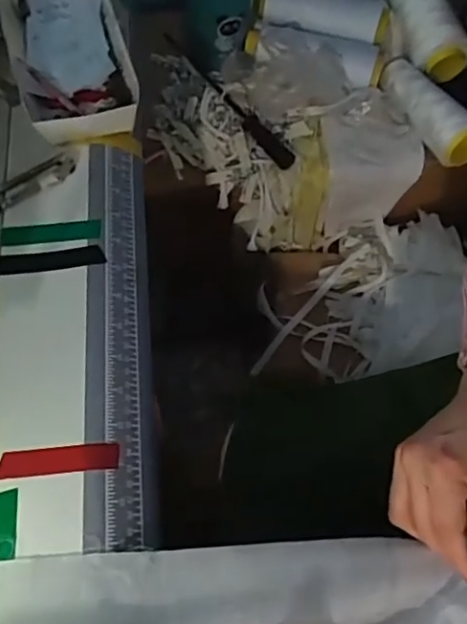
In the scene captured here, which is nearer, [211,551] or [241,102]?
[211,551]

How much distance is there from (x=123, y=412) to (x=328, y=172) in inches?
17.62

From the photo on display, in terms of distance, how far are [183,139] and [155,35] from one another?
0.611 feet

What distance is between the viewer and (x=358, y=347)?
0.752 meters

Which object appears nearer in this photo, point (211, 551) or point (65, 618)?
point (65, 618)

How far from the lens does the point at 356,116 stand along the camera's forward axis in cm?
77.2

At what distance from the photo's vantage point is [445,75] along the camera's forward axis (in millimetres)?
797

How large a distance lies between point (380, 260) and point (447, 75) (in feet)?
0.900

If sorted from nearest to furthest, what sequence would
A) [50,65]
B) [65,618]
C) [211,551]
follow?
[65,618] → [211,551] → [50,65]

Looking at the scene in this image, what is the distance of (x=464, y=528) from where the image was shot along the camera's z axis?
361mm

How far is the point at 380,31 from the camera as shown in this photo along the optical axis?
0.772 m

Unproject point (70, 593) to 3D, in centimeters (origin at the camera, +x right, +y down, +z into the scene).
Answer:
(-9.6, 16.6, 34.9)

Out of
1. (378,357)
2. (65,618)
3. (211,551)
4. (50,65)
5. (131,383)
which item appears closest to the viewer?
(65,618)

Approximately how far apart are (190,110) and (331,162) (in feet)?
0.644

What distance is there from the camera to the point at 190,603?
35.6cm

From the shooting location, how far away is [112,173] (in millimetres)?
512

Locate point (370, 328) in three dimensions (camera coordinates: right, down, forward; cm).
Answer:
(17.4, 2.1, 74.3)

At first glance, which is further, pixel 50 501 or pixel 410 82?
pixel 410 82

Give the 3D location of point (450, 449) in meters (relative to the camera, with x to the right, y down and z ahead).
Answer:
(0.138, 0.087, 0.372)

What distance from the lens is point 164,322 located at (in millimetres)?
1185

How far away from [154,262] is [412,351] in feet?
1.130

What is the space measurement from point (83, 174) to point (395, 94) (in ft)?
1.498

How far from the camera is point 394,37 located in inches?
32.39
